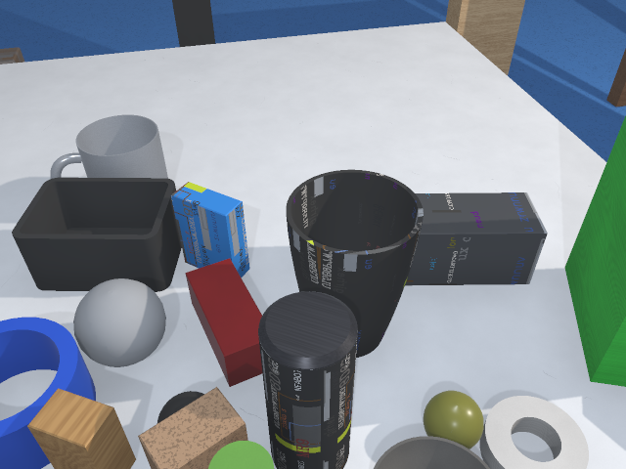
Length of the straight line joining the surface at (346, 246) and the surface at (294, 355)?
18.4 centimeters

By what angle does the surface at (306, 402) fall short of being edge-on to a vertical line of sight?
0 degrees

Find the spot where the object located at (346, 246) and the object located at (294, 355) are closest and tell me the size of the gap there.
3.7 centimeters

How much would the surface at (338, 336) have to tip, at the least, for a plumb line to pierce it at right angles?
0 degrees

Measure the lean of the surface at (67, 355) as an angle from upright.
90 degrees

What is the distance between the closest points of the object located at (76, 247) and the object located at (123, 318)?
3.0 centimeters

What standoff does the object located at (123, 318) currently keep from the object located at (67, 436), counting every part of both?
4.7 centimeters

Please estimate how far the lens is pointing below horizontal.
41 degrees

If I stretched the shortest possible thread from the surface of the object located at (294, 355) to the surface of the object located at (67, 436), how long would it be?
9.1 centimeters

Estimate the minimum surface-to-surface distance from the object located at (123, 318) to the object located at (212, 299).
2.6 centimeters

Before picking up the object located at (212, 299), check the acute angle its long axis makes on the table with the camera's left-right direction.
63 degrees

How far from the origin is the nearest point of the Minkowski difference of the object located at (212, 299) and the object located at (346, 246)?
3.1 centimeters

